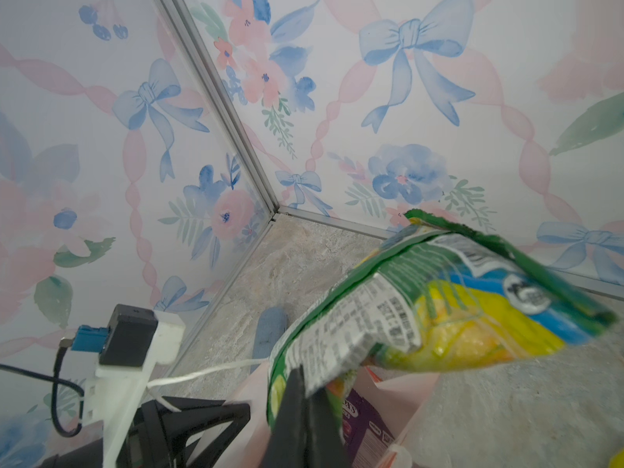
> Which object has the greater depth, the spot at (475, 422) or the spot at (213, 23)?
The spot at (213, 23).
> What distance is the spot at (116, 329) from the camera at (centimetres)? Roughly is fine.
17cm.
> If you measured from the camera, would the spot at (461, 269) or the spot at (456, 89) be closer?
The spot at (461, 269).
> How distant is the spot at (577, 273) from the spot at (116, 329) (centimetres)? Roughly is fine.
68cm.
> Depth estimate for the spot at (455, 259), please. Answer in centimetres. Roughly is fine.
9cm.
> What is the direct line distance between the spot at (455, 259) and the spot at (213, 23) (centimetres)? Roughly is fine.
58cm.
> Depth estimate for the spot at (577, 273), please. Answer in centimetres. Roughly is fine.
48cm.
